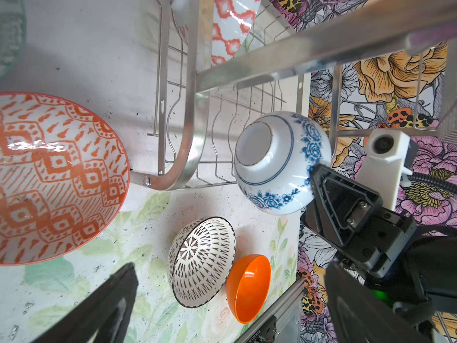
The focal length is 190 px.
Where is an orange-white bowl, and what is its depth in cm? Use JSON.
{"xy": [39, 178], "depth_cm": 17.5}
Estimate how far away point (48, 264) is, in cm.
19.0
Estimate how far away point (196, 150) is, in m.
0.131
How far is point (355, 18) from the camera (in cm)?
6.6
